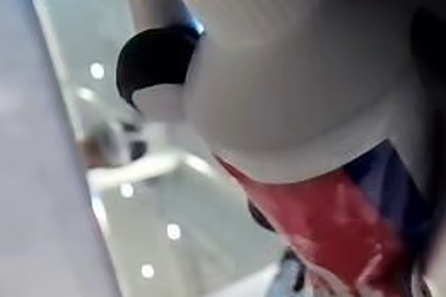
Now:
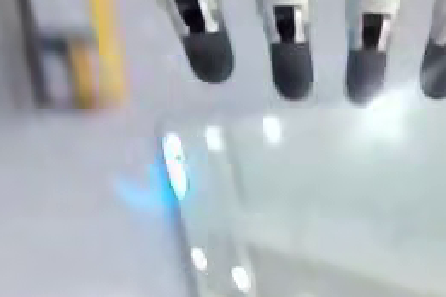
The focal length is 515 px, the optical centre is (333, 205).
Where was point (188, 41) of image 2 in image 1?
moved
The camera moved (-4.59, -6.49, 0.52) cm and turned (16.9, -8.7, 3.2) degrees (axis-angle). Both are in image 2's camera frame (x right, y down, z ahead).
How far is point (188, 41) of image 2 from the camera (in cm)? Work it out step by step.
Same point in image 1: it moved, so can't triangulate
Estimated depth ≈ 13.9 cm
